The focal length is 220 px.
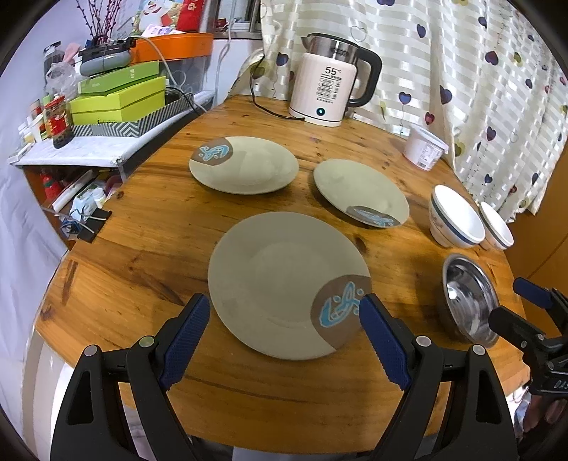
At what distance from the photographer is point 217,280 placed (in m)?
0.175

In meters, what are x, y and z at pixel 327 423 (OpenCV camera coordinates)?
(0.035, 0.145, 0.122)

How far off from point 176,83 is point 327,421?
2.447 feet

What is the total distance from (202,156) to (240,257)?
17.4cm

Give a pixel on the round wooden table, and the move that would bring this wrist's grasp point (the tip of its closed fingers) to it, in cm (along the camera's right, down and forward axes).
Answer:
(149,248), offset (-13.6, -2.3, 6.4)

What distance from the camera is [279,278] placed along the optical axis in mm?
197

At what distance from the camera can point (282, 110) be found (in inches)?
20.51

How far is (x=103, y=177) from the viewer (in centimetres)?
54.5

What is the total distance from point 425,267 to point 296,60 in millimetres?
629

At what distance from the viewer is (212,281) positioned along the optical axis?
0.565 feet

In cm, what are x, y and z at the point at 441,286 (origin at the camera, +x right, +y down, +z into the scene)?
(16.8, 5.2, 18.1)

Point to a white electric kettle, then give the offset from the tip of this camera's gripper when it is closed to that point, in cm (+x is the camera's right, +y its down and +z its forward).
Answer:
(327, 96), offset (10.6, -36.9, 29.9)

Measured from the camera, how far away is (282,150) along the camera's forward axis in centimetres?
32.0

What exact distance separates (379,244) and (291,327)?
0.512 feet

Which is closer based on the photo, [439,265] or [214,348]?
[214,348]

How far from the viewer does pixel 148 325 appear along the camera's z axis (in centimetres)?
14.8

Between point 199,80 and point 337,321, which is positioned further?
point 199,80

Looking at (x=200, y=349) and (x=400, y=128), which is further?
(x=400, y=128)

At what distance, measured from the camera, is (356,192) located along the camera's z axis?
0.991 ft
